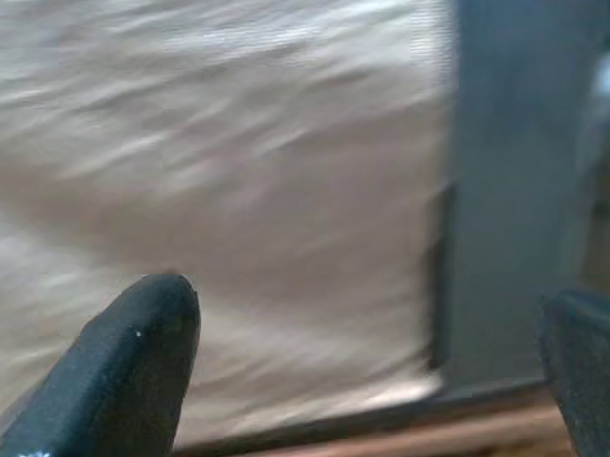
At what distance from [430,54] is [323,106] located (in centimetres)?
7.3

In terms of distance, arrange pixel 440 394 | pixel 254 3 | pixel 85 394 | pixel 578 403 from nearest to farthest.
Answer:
pixel 85 394, pixel 578 403, pixel 254 3, pixel 440 394

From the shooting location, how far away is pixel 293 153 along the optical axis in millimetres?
338

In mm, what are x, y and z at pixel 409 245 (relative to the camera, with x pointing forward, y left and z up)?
(373, -75, -12)

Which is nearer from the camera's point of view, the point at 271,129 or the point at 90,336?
the point at 90,336

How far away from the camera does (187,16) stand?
303mm

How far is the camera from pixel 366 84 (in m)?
0.327

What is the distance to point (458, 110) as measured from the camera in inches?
13.37

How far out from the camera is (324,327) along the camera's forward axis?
0.389 metres

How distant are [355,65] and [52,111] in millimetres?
181

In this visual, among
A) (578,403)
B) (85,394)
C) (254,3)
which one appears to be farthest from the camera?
(254,3)

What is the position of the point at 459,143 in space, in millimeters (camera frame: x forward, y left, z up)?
(348, -103, 56)

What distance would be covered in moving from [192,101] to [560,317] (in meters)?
0.271

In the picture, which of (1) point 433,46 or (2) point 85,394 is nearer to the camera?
(2) point 85,394

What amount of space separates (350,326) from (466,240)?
10.7cm

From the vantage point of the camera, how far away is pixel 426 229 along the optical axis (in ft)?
1.213

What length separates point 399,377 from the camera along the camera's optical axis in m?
0.415

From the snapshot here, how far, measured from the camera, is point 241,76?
317 millimetres

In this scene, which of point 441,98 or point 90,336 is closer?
point 90,336

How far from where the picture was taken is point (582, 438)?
0.081 metres

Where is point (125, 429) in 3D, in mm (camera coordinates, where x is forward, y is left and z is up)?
(67, 23, -26)

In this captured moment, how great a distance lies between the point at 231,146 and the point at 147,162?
52mm
